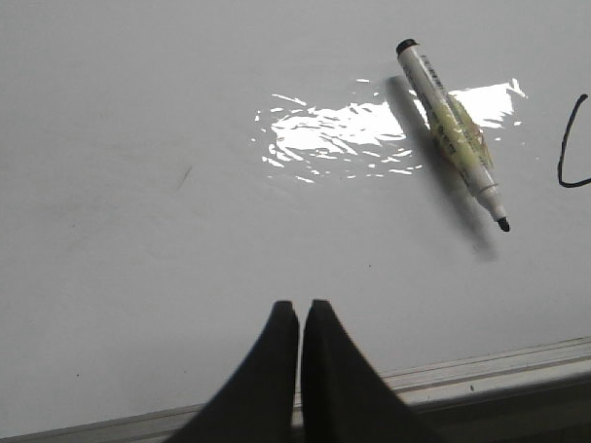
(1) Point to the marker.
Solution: 452,130
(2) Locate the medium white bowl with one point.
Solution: No medium white bowl in view, so I can't say.
